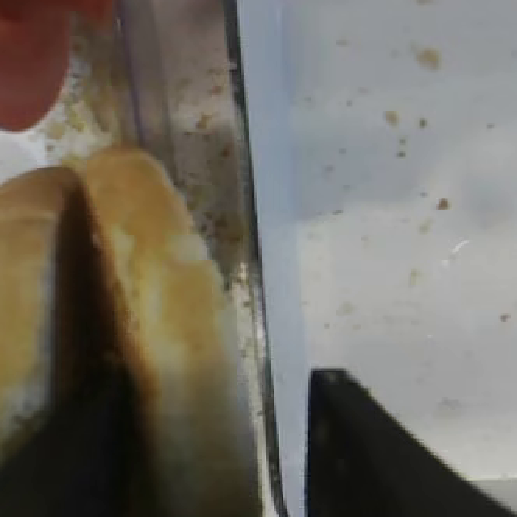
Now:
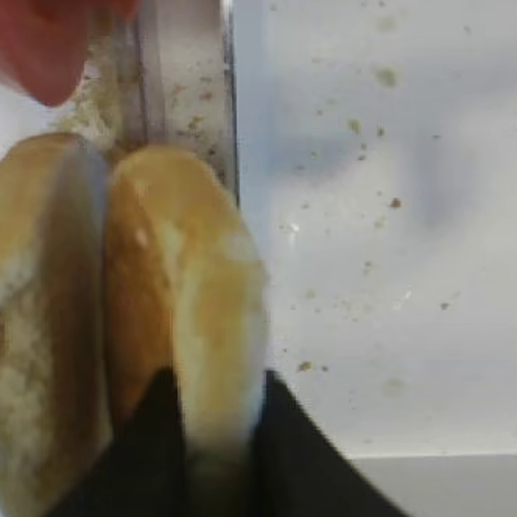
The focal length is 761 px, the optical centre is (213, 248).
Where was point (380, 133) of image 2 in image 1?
[422, 124]
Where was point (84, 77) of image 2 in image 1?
[72, 75]
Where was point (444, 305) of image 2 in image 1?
[504, 317]
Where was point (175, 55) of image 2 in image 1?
[177, 45]
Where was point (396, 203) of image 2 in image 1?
[443, 204]
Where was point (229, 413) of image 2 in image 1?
moved
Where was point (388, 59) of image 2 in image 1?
[429, 38]
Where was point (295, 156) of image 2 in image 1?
[322, 155]
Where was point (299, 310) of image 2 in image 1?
[334, 327]
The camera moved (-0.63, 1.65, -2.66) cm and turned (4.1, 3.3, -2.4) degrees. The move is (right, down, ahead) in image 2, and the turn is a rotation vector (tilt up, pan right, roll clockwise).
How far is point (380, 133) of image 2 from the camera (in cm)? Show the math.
Match in image 1: (422, 124)
Lens distortion: small
With the camera's turn undone = (422, 124) rotated by (-4.1, -3.3, 2.4) degrees = (378, 188)
Shift in y = 188 − 133 = 55 px
Pixels from centre = 188 − 248 = -60 px
Depth = (focal length × move down − pixels from centre × move ahead) ÷ shift = (761 × 1.65 − (-60) × (-2.66)) ÷ 55 = (1255.65 − 159.6) ÷ 55 = 1096.05 ÷ 55 = 19.9 cm
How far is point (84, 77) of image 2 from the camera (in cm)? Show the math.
Match in image 1: (72, 75)
Lens distortion: small
With the camera's turn undone = (72, 75) rotated by (-4.1, -3.3, 2.4) degrees = (35, 123)
Shift in x = 35 − 84 = -49 px
Pixels from centre = 35 − 213 = -178 px
Depth = (focal length × move right − pixels from centre × move ahead) ÷ shift = (761 × (-0.63) − (-178) × (-2.66)) ÷ (-49) = (-479.43 − 473.48) ÷ (-49) = -952.91 ÷ (-49) = 19.4 cm
